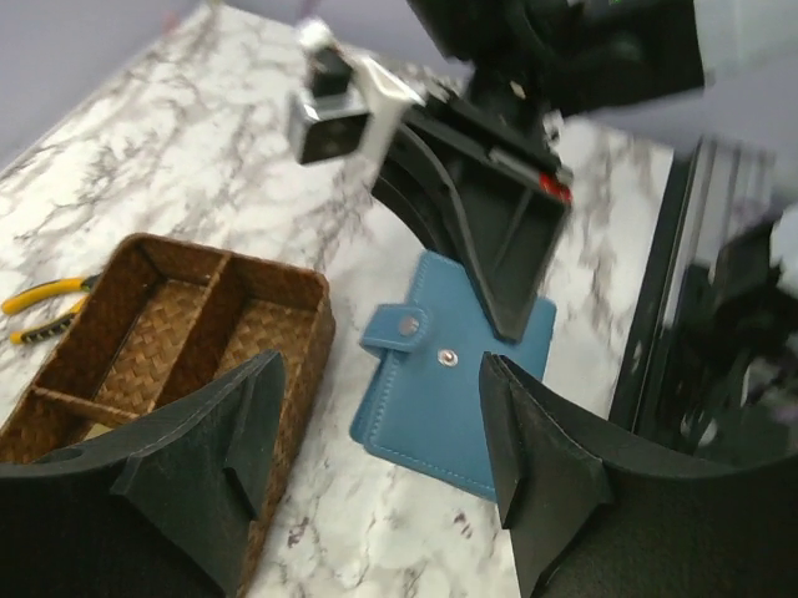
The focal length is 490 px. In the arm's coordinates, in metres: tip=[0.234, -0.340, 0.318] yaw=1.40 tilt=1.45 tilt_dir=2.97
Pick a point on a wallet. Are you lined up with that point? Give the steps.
Wallet: at (419, 411)
Where the gripper would land if lowered vertically: (379, 427)
Error right in the image ≈ 0.016 m
Error up in the image ≈ 0.008 m
Image right, in the arm's axes = (cos(yaw), sin(yaw)) = (cos(1.40), sin(1.40)) = (0.170, 0.985)
Image up, in the arm's axes = (-sin(yaw), cos(yaw)) = (-0.985, 0.170)
Move = error right × image right + error up × image up = 0.016 × (0.170, 0.985) + 0.008 × (-0.985, 0.170) = (-0.005, 0.017) m
Target = tip + move = (0.234, -0.340) + (-0.005, 0.017) = (0.229, -0.323) m
Length of the move = √((-0.005)² + 0.017²) = 0.018 m
Lined up (within 0.02 m)? 0.018 < 0.02, so yes
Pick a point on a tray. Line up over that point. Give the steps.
Tray: at (176, 312)
Where the gripper would land if lowered vertically: (379, 427)
Error right in the image ≈ -0.202 m
Error up in the image ≈ 0.187 m
Image right, in the arm's axes = (cos(yaw), sin(yaw)) = (cos(1.40), sin(1.40)) = (0.170, 0.985)
Image up, in the arm's axes = (-sin(yaw), cos(yaw)) = (-0.985, 0.170)
Move = error right × image right + error up × image up = -0.202 × (0.170, 0.985) + 0.187 × (-0.985, 0.170) = (-0.219, -0.167) m
Target = tip + move = (0.234, -0.340) + (-0.219, -0.167) = (0.015, -0.507) m
Length of the move = √((-0.219)² + (-0.167)²) = 0.275 m
Lined up already (within 0.02 m)? 0.275 ≥ 0.02, so no
